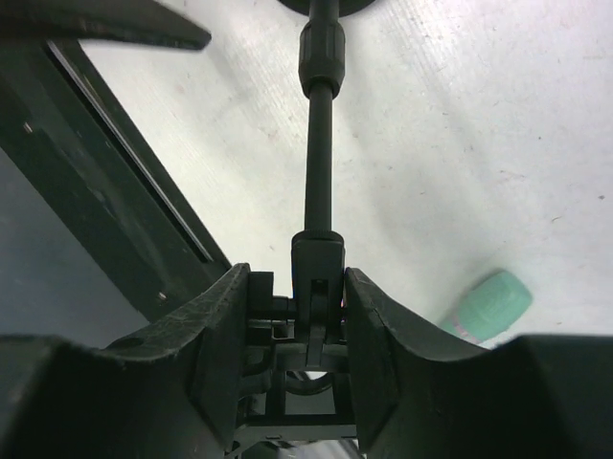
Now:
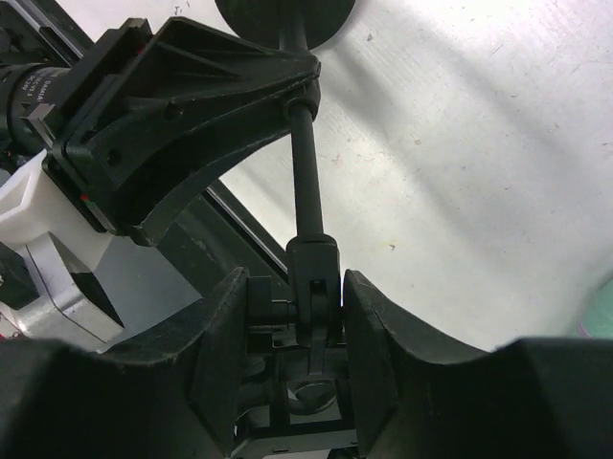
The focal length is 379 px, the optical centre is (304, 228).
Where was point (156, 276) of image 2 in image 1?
[31, 225]
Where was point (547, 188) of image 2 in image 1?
[453, 199]
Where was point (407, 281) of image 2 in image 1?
hidden
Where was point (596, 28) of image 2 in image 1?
[515, 74]
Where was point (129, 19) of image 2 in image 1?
moved
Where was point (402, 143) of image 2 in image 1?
[341, 133]
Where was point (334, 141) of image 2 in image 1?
[275, 115]
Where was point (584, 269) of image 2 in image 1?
[465, 271]
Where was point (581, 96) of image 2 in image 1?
[494, 127]
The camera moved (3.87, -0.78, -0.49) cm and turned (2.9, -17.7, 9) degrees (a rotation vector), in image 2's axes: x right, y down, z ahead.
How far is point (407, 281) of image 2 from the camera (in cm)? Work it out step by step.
Same point in image 1: hidden, so can't triangulate
Depth: about 38.5 cm
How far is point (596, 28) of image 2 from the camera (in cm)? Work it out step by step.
Same point in image 1: (515, 74)
Lens distortion: small
Without the rotation = (515, 74) rotated by (-2.9, 17.7, -9) degrees = (662, 12)
Disparity in x = 662 - 596 = 66 px
Pixels from centre = 662 - 304 = 358 px
Depth = (focal length * move right - pixels from centre * move ahead) / disparity = (379 * 3.87 - 358 * (-0.49)) / 66 = (1466.73 - (-175.42)) / 66 = 1642.15 / 66 = 24.9 cm
